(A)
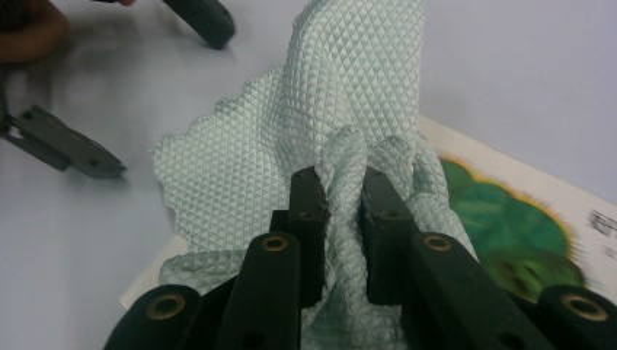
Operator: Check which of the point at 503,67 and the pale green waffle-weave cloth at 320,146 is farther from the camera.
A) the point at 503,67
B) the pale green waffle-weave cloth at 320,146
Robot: A)
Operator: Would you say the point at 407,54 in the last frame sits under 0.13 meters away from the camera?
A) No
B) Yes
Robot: B)
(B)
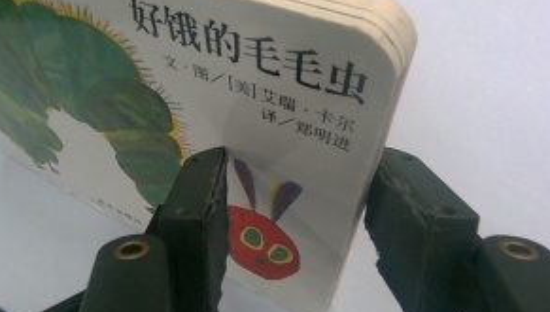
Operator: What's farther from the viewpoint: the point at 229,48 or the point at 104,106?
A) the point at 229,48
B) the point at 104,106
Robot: B)
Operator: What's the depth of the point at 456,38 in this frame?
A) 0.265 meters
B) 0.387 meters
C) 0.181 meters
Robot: A)
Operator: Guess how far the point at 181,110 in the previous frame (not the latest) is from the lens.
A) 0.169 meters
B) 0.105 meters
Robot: A)
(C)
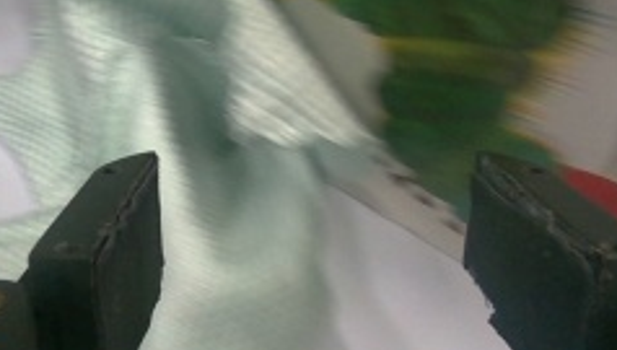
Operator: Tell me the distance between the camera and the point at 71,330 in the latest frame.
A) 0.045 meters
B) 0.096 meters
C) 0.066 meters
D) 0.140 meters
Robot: C)
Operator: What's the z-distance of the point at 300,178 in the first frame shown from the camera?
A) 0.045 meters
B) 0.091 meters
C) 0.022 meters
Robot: B)
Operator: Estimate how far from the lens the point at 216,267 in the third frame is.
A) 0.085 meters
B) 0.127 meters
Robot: B)
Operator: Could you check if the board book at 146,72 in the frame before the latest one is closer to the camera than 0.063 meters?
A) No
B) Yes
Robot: A)
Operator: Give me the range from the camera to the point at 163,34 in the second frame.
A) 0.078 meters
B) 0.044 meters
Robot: A)
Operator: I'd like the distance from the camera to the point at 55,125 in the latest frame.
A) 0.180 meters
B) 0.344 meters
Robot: A)
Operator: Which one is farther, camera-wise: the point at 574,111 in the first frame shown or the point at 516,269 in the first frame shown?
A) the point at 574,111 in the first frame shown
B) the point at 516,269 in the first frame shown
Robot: A)
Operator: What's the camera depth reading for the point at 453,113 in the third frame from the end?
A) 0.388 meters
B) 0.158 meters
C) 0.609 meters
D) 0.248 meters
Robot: B)
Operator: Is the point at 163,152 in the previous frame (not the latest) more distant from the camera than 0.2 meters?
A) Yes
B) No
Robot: B)
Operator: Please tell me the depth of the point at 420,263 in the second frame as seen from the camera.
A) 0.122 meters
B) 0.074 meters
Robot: B)
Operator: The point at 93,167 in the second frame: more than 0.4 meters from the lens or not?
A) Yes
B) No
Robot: B)
